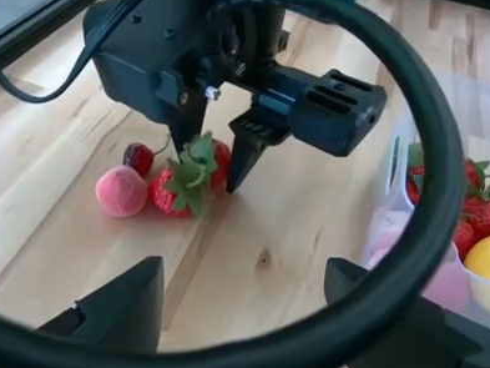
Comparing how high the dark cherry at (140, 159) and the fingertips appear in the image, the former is higher.
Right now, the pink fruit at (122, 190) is 16 cm from the gripper tips.
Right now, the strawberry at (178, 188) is 16 cm from the gripper tips.
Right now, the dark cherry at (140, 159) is 19 cm from the gripper tips.
